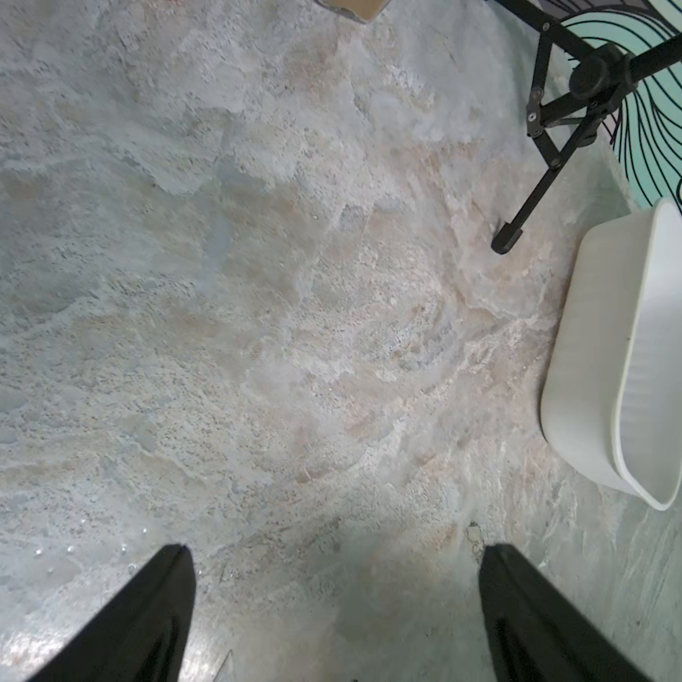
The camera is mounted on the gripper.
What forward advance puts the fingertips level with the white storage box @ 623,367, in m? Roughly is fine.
Around 0.19 meters forward.

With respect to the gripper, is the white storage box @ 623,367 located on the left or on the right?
Right, I think.

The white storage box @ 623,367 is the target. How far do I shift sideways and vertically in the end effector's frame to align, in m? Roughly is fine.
The gripper should go 0.22 meters right and 0.05 meters down.

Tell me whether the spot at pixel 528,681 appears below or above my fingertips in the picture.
The spot at pixel 528,681 appears below the fingertips in the picture.

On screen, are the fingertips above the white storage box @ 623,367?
No.

